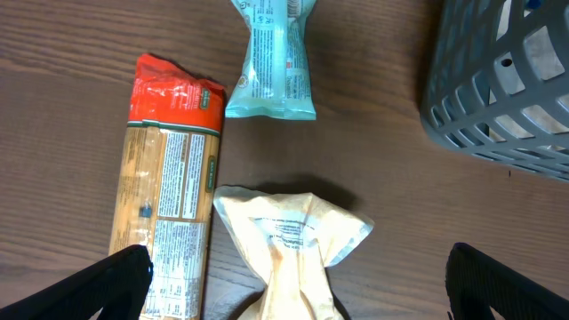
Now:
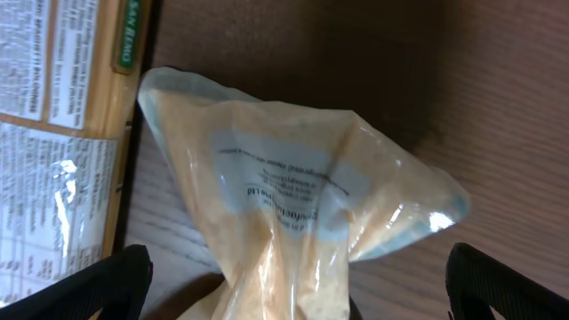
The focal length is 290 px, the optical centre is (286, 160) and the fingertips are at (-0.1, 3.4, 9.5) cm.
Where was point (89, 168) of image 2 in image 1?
[197, 236]
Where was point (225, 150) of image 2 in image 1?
[257, 219]
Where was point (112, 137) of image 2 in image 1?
[205, 221]
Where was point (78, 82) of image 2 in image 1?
[194, 199]
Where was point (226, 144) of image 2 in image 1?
[257, 216]
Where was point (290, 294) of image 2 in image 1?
[296, 284]
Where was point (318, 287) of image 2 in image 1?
[309, 279]
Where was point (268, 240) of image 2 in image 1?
[282, 258]
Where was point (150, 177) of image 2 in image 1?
[219, 241]
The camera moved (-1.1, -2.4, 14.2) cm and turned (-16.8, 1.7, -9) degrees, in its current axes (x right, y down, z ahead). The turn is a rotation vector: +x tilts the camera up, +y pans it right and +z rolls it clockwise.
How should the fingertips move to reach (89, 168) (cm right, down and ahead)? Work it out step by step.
Match in image 1: (197, 236)
Lens distortion: small
Without the rotation = (197, 236) rotated by (16.8, -1.7, 9) degrees = (186, 135)
Disparity in x = 186 − 89 = 97 px
Pixels from centre = 186 − 286 = -100 px
Depth = (focal length × move right − pixels from centre × move ahead) / disparity = (290 × (-1.1) − (-100) × 14.2) / 97 = (-319 − (-1420)) / 97 = 1101 / 97 = 11.4 cm
Right of the camera = (x − centre x) × depth / focal length = (89 − 286) × 11.4 / 290 = -7.7 cm
Down from the camera = (y − centre y) × depth / focal length = (168 − 160) × 11.4 / 290 = 0.3 cm
From the fingertips = (right, down, depth) − fingertips = (-7.7, 0.3, 11.4) − (-0.1, 3.4, 9.5) = (-7.6, -3.1, 1.9) cm
Is that point where the fingertips would close? no
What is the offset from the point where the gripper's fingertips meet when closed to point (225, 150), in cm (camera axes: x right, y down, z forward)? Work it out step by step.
Match in image 1: (257, 219)
Lens distortion: small, but there's too little parallax to triangulate reliably
Depth ≈ 10.9 cm
Right of the camera = (x − centre x) × depth / focal length = (225 − 286) × 10.9 / 290 = -2.3 cm
Down from the camera = (y − centre y) × depth / focal length = (150 − 160) × 10.9 / 290 = -0.4 cm
From the fingertips = (right, down, depth) − fingertips = (-2.3, -0.4, 10.9) − (-0.1, 3.4, 9.5) = (-2.2, -3.8, 1.4) cm
Is that point where the fingertips would close? no
